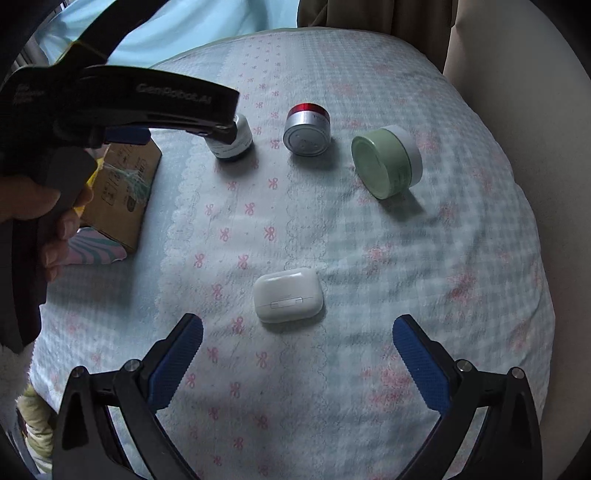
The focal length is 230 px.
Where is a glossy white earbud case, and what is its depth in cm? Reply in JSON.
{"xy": [287, 294], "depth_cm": 18.6}
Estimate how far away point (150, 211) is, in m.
0.252
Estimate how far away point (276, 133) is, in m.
0.265
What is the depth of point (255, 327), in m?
0.191
